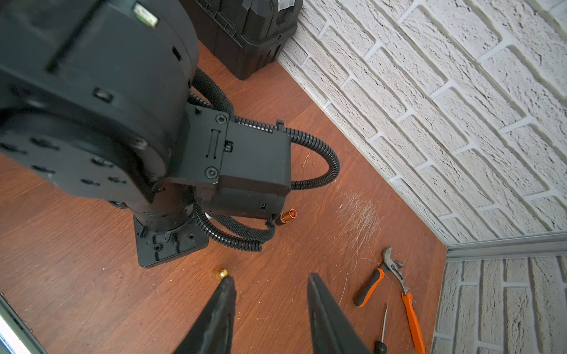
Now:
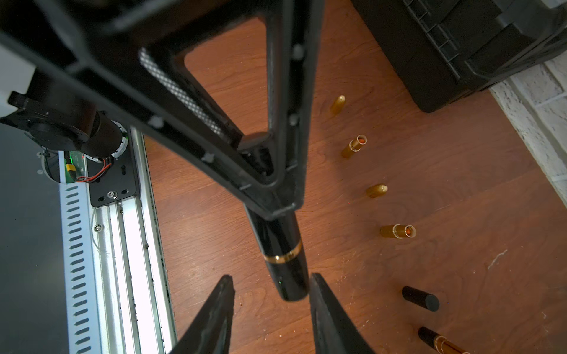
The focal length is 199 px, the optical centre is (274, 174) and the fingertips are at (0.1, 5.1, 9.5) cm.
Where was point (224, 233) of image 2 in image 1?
[77, 223]
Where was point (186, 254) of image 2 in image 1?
[28, 264]
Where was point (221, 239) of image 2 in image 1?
[75, 230]
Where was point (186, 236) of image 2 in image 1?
[21, 246]
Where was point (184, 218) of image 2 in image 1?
[12, 229]
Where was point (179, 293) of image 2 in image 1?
[33, 306]
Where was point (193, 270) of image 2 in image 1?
[45, 275]
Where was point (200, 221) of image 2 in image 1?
[37, 224]
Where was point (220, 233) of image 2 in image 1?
[72, 225]
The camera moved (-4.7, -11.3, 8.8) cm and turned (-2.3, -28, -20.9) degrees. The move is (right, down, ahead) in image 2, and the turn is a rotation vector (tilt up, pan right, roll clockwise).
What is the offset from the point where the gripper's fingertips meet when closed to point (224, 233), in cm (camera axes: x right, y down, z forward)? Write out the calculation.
Match in image 1: (77, 223)
Lens distortion: small
With the camera's turn undone = (77, 223) rotated by (2.3, 28, 20.9) degrees = (211, 164)
Parallax in y = 164 - 233 = -69 px
Pixels from centre = 164 - 174 = -10 px
Depth = (focal length * move down - pixels from centre * move ahead) / parallax = (199 * (-11.3) - (-10) * 8.8) / (-69) = (-2248.7 - (-88)) / (-69) = -2160.7 / (-69) = 31.3 cm
Right of the camera: about -7.8 cm
Down from the camera: about 8.6 cm
From the fingertips = (right, down, depth) - fingertips = (-7.8, 8.6, 31.3) - (0.1, 5.1, 9.5) = (-7.9, 3.5, 21.8) cm
If I closed now, would that point be between the fingertips? no
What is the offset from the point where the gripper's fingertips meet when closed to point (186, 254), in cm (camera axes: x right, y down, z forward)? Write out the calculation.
Match in image 1: (28, 264)
Lens distortion: small
With the camera's turn undone = (28, 264) rotated by (2.3, 28, 20.9) degrees = (181, 179)
Parallax in y = 179 - 254 = -75 px
Pixels from centre = 179 - 174 = 5 px
Depth = (focal length * move down - pixels from centre * move ahead) / parallax = (199 * (-11.3) - 5 * 8.8) / (-75) = (-2248.7 - 44) / (-75) = -2292.7 / (-75) = 30.6 cm
Right of the camera: about -13.5 cm
Down from the camera: about 11.4 cm
From the fingertips = (right, down, depth) - fingertips = (-13.5, 11.4, 30.6) - (0.1, 5.1, 9.5) = (-13.6, 6.3, 21.1) cm
If I closed now, would that point be between the fingertips? no
